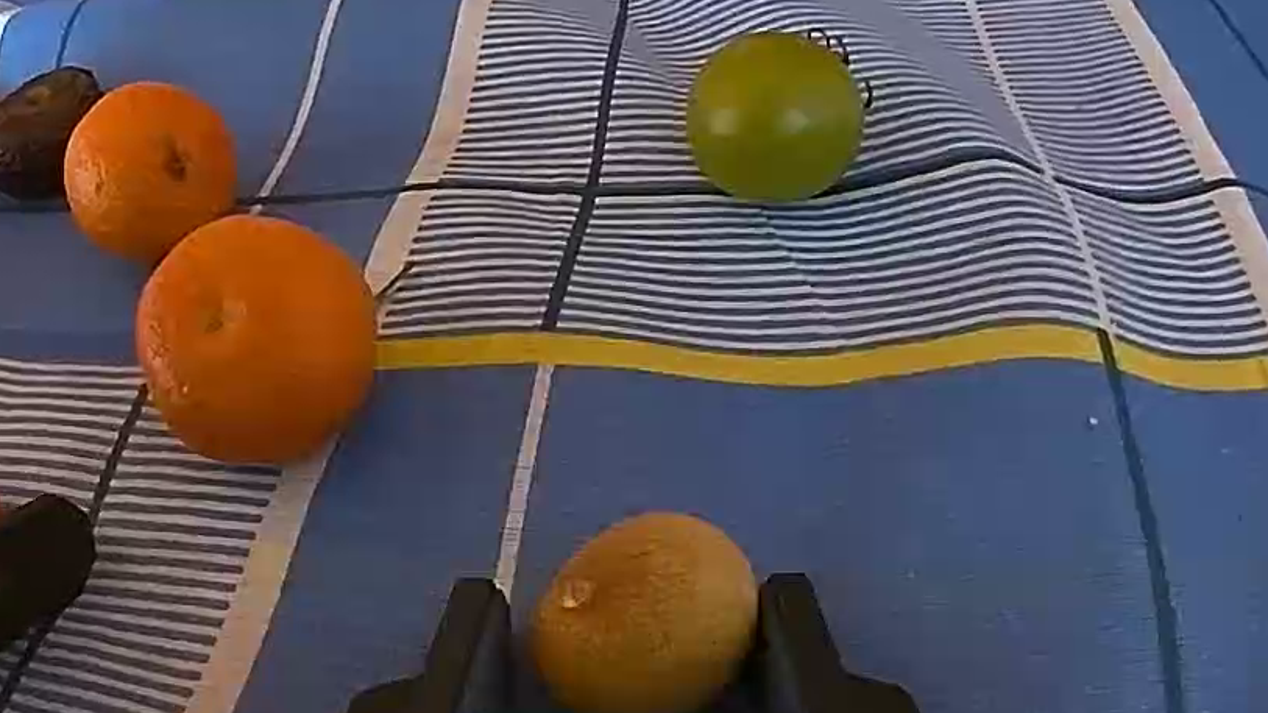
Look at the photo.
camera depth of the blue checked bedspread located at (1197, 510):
122 millimetres
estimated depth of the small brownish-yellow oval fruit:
106 millimetres
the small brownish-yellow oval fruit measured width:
29 millimetres
